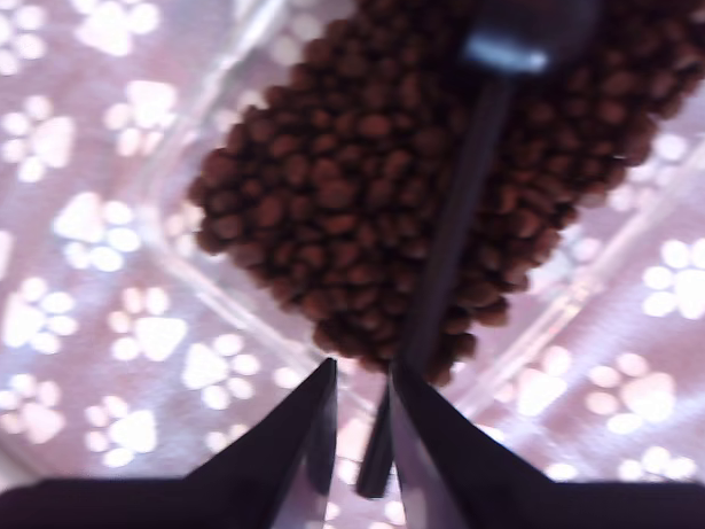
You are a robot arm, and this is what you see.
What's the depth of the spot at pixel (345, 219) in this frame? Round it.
It's roughly 15cm from the lens.
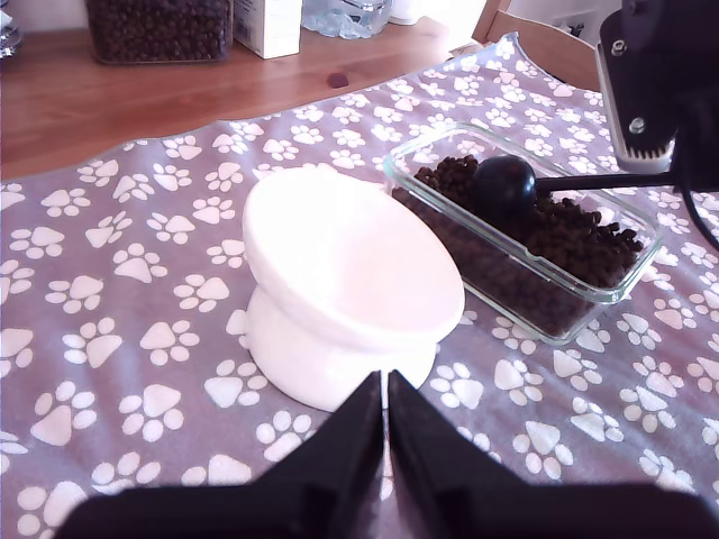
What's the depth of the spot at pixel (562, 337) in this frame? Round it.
It's roughly 34cm from the lens.
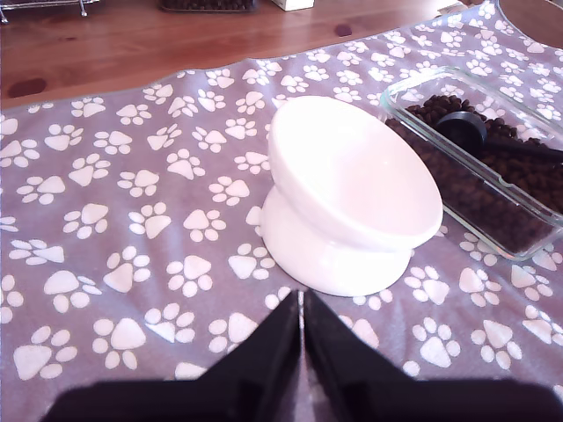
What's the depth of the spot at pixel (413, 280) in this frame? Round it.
It's roughly 30cm from the lens.
